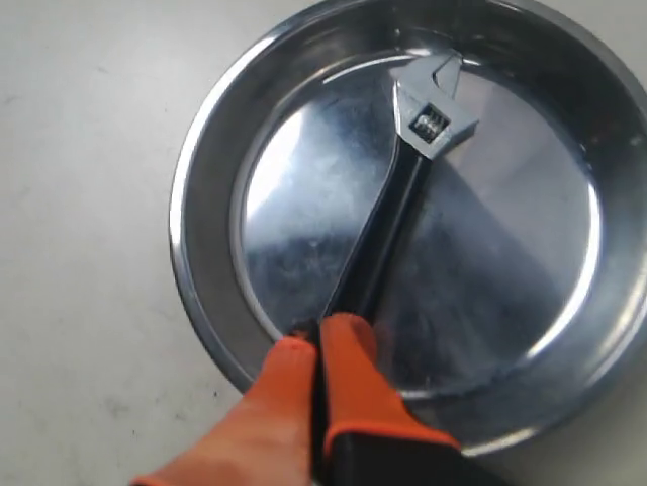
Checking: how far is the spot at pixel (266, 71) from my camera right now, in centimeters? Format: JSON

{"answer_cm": 26.5}

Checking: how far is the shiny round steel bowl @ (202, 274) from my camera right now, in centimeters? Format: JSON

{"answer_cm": 24.4}

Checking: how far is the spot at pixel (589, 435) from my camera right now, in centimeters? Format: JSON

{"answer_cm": 23.1}

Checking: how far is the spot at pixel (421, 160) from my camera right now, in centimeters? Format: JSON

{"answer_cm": 25.2}

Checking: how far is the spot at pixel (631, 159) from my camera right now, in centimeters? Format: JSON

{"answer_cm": 22.6}

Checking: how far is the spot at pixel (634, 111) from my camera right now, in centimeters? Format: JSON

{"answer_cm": 21.9}

